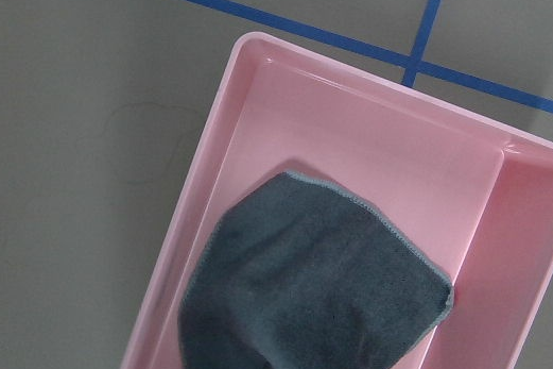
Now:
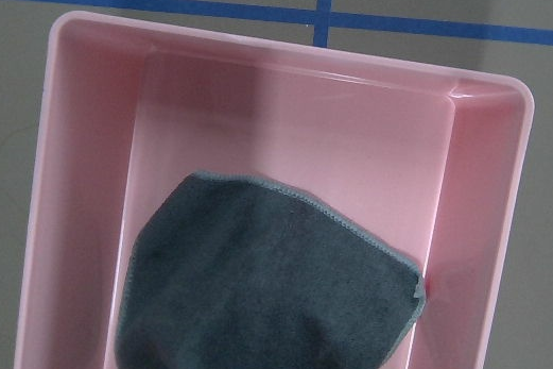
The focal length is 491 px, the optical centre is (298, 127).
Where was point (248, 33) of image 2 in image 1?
[351, 64]
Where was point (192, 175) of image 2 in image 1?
[284, 174]
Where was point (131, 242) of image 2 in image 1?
[214, 220]
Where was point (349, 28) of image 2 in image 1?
[434, 77]
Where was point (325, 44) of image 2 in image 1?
[411, 84]
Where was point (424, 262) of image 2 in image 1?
[454, 276]
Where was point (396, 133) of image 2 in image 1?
[454, 169]
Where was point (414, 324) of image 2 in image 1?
[435, 327]
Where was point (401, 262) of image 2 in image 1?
[437, 274]
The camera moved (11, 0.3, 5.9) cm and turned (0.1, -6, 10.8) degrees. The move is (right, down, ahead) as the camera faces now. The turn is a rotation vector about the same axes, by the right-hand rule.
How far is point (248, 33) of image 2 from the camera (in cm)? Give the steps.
Match in image 1: (351, 64)
Lens distortion: small
Corrected for the turn = (351, 64) rotated by (-0.1, 6, -10.8) degrees = (390, 50)
Parallax in x = 390 − 248 = 142 px
Pixels from centre = 390 − 298 = 92 px
Depth = (focal length × move right − pixels from centre × move ahead) ÷ parallax = (491 × 11 − 92 × 5.9) ÷ 142 = (5401 − 542.8) ÷ 142 = 4858.2 ÷ 142 = 34.2 cm
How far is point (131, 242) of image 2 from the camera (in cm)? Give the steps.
Match in image 1: (214, 220)
Lens distortion: small
Corrected for the turn = (214, 220) rotated by (-0.1, 6, -10.8) degrees = (285, 229)
Parallax in x = 285 − 131 = 154 px
Pixels from centre = 285 − 298 = -13 px
Depth = (focal length × move right − pixels from centre × move ahead) ÷ parallax = (491 × 11 − (-13) × 5.9) ÷ 154 = (5401 − (-76.7)) ÷ 154 = 5477.7 ÷ 154 = 35.6 cm
